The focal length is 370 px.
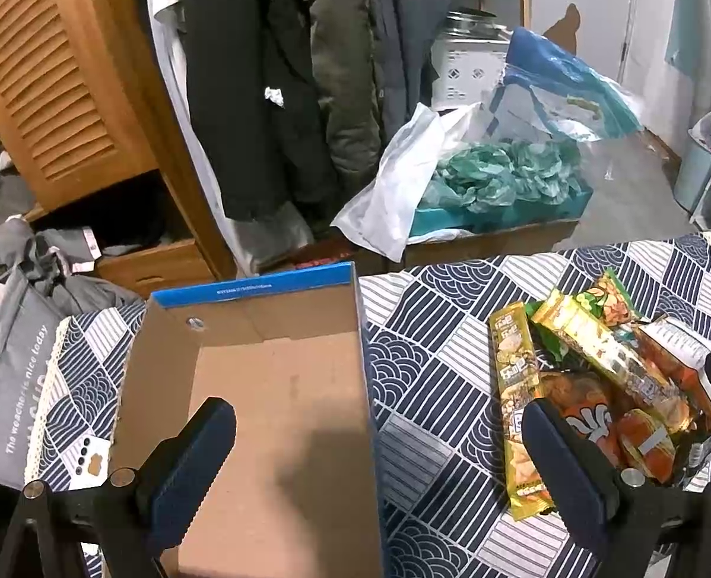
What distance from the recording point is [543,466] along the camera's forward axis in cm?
8.2

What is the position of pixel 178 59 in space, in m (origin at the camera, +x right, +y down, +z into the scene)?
(-0.300, -0.380, 0.464)

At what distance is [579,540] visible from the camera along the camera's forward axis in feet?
0.187

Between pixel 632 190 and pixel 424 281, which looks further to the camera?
pixel 632 190

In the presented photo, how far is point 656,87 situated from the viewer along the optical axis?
1038mm

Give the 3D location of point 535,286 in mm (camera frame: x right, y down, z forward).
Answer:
(222, -4, 410)

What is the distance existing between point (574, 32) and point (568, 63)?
52.64 inches

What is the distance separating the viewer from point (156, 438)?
0.302m

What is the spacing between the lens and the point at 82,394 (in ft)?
1.316

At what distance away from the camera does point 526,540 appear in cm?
24.3

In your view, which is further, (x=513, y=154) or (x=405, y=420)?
(x=513, y=154)

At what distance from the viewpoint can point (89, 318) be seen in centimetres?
47.6

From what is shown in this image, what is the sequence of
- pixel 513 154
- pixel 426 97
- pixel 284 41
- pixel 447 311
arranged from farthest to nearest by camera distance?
pixel 426 97 > pixel 513 154 > pixel 284 41 > pixel 447 311

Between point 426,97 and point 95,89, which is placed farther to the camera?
point 426,97

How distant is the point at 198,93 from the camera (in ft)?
1.538

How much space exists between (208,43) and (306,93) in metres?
0.177

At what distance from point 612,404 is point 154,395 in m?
0.448

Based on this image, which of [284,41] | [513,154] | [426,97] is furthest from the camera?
[426,97]

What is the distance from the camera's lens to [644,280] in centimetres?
39.0

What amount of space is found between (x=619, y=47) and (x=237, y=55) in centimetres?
178.8

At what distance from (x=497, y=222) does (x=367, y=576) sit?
1.691ft

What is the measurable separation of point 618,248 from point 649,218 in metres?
0.867

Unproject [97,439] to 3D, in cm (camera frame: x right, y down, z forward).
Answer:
(-34.5, 19.4, 36.1)
